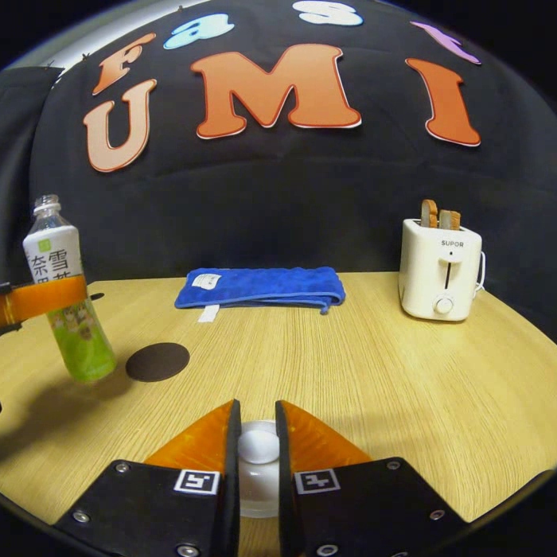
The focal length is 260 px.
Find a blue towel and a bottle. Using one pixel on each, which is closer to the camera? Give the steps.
Blue towel: pixel (229, 287), depth ≈ 53.8 cm
Bottle: pixel (52, 239), depth ≈ 16.2 cm
Compare the depths: 16.2 < 53.8
Closer to the camera: bottle
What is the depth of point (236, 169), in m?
0.53
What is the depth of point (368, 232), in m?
0.55
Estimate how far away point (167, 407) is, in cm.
23.8
